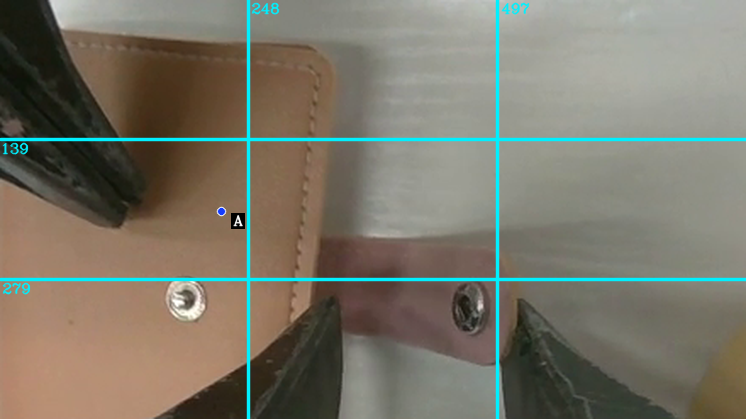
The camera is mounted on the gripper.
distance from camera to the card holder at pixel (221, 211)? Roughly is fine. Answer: About 6 in
